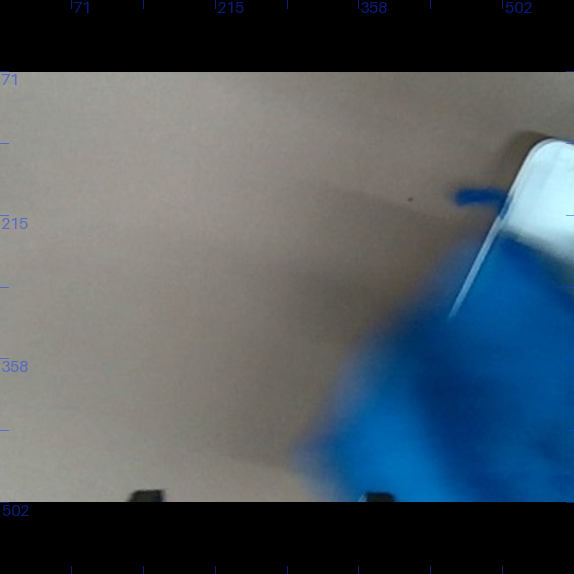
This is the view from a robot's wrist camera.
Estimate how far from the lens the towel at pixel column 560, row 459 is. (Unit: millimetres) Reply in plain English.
Seen from the camera, the towel at pixel column 560, row 459 lies at a depth of 221 mm.
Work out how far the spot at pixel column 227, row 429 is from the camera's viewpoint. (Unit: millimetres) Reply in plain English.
In camera coordinates, the spot at pixel column 227, row 429 has a depth of 362 mm.
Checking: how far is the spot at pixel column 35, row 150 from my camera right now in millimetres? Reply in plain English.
From where the picture was taken, the spot at pixel column 35, row 150 is about 311 mm away.
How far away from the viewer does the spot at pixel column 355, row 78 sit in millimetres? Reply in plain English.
As far as I can tell, the spot at pixel column 355, row 78 is 290 mm from the camera.
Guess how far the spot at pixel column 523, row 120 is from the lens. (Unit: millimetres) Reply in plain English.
From where the picture was taken, the spot at pixel column 523, row 120 is about 291 mm away.
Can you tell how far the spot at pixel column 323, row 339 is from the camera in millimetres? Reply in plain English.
Seen from the camera, the spot at pixel column 323, row 339 lies at a depth of 338 mm.
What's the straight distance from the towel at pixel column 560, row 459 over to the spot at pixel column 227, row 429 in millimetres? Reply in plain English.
The spot at pixel column 227, row 429 lies at a distance from the towel at pixel column 560, row 459 of about 188 mm.
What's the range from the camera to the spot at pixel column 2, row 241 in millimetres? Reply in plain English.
The spot at pixel column 2, row 241 appears at a camera distance of 329 mm.
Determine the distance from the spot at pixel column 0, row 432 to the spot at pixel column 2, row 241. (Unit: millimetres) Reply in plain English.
Between the spot at pixel column 0, row 432 and the spot at pixel column 2, row 241, the distance is 112 mm.
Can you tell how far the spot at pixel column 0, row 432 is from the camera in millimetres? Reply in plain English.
Looking through the camera, the spot at pixel column 0, row 432 is about 373 mm away.
